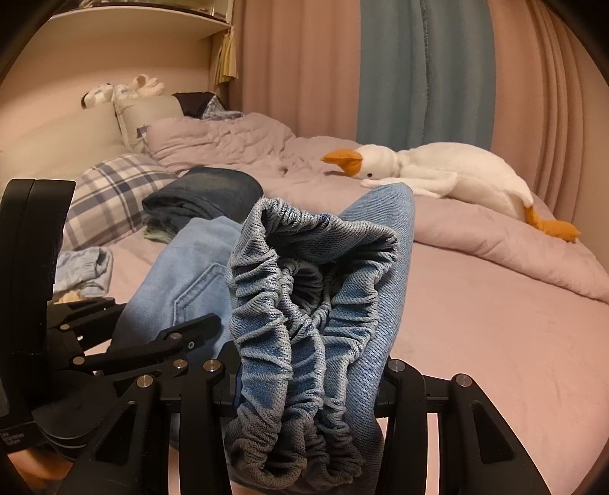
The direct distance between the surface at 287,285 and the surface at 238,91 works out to 1618 mm.
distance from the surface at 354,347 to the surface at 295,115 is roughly 1420 mm
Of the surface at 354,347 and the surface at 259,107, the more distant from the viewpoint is the surface at 259,107.
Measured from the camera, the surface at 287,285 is 83 mm away.
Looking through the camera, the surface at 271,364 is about 74 mm away.
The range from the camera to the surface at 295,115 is 1197 mm.
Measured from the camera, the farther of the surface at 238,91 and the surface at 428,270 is the surface at 238,91.
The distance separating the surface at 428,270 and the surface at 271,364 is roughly 387 mm.
